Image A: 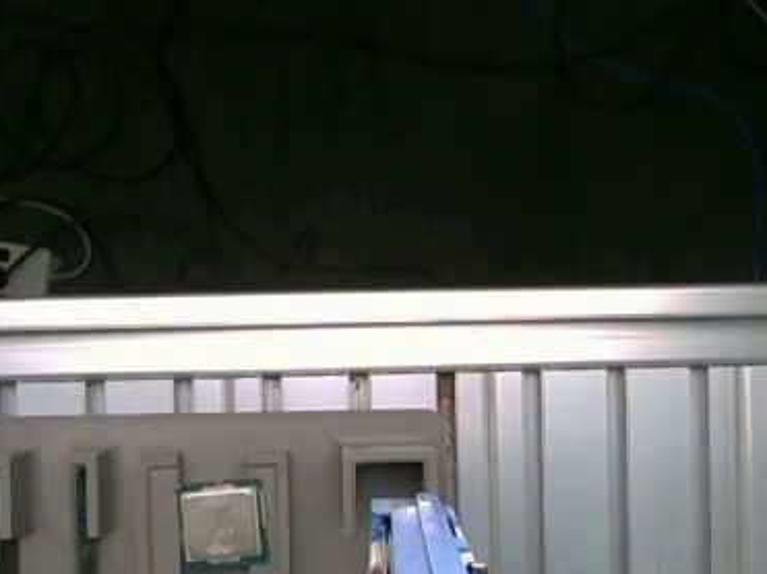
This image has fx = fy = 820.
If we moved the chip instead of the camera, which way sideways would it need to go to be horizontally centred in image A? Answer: right
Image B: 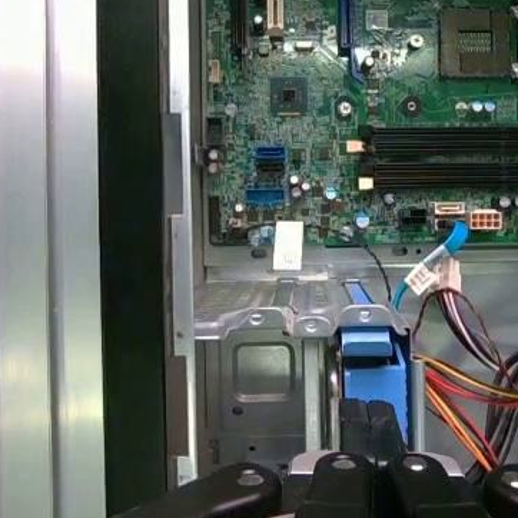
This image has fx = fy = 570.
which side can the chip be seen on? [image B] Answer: right
